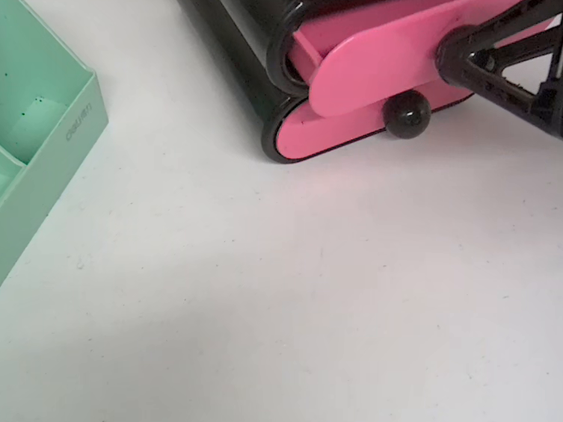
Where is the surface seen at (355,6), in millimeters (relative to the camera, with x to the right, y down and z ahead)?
(38, -101, 273)

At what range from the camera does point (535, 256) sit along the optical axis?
0.33 metres

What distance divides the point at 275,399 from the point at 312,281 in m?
0.07

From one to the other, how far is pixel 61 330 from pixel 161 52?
230 millimetres

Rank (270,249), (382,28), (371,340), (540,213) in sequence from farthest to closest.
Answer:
(540,213), (270,249), (371,340), (382,28)

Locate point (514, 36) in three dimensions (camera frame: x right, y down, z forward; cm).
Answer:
(11.2, -7.9, 25.7)

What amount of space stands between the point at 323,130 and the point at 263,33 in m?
0.09

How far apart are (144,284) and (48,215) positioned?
0.267ft

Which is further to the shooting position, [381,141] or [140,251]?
[381,141]

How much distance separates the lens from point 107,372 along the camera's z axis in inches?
10.52

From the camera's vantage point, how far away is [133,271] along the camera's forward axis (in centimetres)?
30.2

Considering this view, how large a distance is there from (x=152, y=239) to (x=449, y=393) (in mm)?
193

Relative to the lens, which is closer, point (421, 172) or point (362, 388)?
point (362, 388)

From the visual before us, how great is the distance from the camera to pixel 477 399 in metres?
0.28

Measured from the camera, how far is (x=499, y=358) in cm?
29.2

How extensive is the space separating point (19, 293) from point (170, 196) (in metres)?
0.11

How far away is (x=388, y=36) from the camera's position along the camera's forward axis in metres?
0.27

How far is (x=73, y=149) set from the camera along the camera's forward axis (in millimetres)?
328

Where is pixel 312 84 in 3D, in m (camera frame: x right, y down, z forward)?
(0.015, -0.061, 0.263)

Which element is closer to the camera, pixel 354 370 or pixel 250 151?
pixel 354 370

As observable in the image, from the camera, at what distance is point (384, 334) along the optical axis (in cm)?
29.4

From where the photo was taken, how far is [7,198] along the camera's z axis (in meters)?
0.27

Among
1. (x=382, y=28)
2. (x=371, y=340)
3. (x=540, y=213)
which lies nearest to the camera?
(x=382, y=28)
